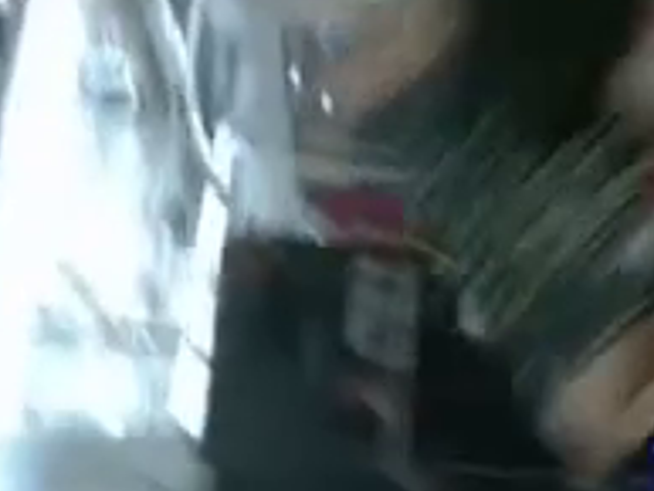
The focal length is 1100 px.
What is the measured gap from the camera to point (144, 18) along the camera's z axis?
12.735 feet

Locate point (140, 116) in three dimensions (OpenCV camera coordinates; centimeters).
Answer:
(-55.8, -39.6, 372.6)

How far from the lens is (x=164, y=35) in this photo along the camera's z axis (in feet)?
12.792

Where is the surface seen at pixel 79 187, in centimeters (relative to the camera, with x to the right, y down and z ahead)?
(-70.8, -16.1, 354.4)

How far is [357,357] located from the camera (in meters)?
3.067

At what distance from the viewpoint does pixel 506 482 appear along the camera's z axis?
2945 millimetres

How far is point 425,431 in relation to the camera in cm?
300.5

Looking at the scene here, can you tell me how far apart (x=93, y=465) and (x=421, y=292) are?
103.6cm

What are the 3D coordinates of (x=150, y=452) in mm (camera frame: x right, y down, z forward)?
(-482, 590, 3251)

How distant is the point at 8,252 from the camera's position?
10.962 feet

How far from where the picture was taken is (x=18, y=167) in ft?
11.196

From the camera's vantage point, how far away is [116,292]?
3.449 m

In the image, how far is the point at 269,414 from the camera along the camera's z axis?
120.23 inches
